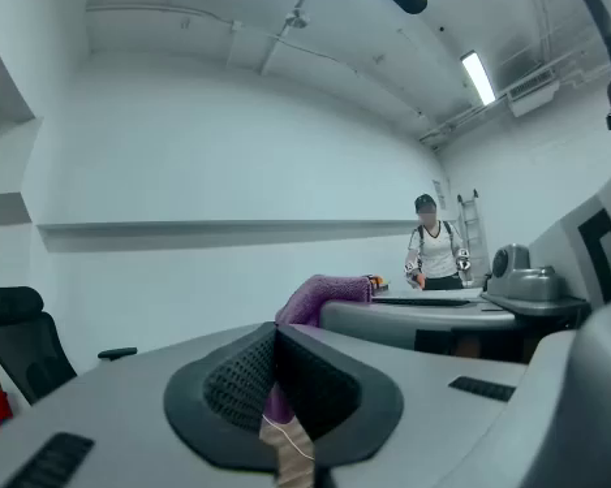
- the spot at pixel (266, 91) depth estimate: 1560mm
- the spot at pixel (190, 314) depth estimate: 1129mm
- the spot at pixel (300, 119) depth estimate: 1720mm
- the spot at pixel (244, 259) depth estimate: 1389mm
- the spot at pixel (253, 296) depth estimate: 1388mm
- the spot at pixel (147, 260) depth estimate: 1022mm
